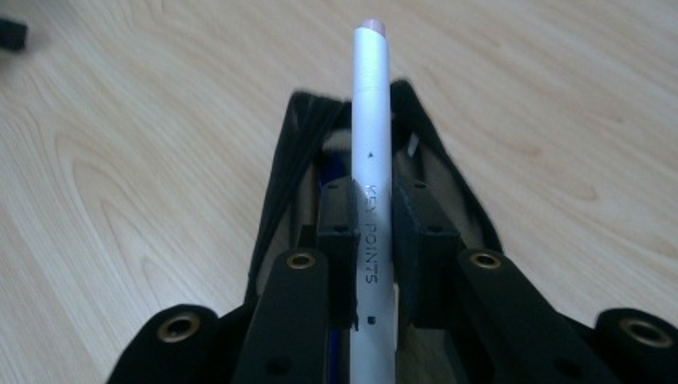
<question>How far into the scene is the open black pencil case at (282, 175), counting from the camera? Tell me briefly.</question>
<answer>That's 14.2 centimeters.</answer>
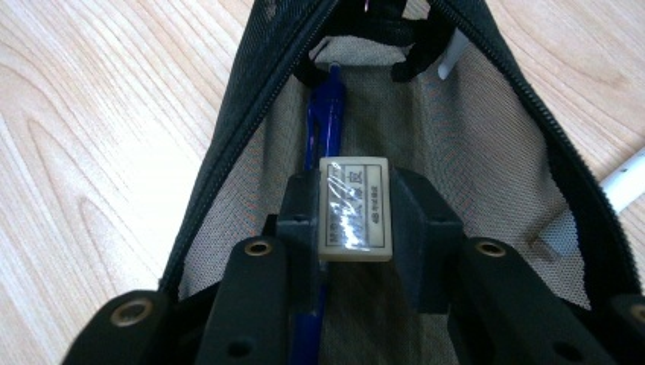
<question>How far into the scene is the blue pen at (326, 114), counting from the camera? Tell me briefly.</question>
<answer>That's 14.6 centimeters.</answer>
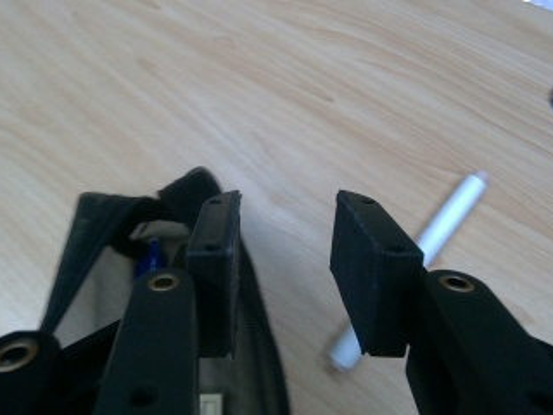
<question>How far into the scene is the white pen at (438, 232), counting from the camera? Tell me briefly.</question>
<answer>That's 21.3 centimeters.</answer>
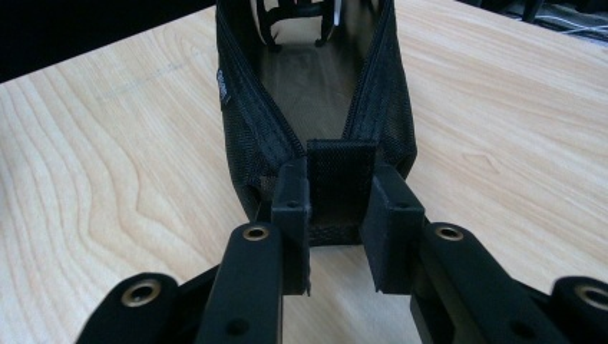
<question>How far into the scene is the open pouch at (316, 86), counting from the camera? Tell me briefly.</question>
<answer>That's 22.3 centimeters.</answer>
